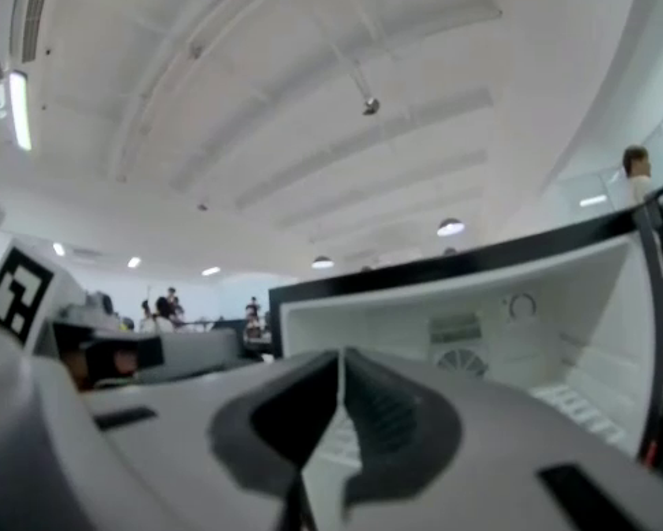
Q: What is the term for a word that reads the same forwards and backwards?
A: A palindrome
Q: Which is more close to camera, point <256, 74> or the fridge at pixel <513, 318>?
A: The fridge at pixel <513, 318>.
Q: Where along the depth axis is point <328, 289>, counting from the camera?
A: ~0.21 m.
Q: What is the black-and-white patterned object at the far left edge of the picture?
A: It appears to be a square fiducial marker, printed in black and white.
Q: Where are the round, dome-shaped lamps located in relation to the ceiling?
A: The dome-shaped lamps are below the white ceiling.
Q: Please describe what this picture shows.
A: The picture shows a wide-angle view past the dark jaws of a gripper towards an open, white-lined compartment with a dark frame, in a bright room with a white ceiling and several people in the background.
